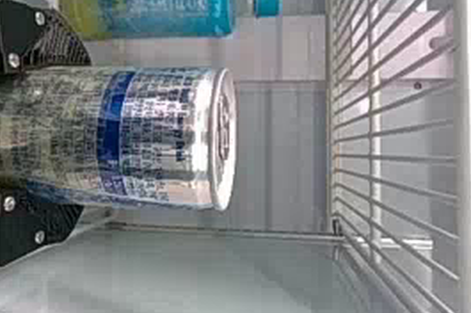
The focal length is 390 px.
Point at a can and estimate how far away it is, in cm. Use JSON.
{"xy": [95, 136], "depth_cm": 13.3}
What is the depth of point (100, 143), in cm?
13.2
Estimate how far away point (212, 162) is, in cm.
12.9
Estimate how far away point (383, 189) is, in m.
0.477
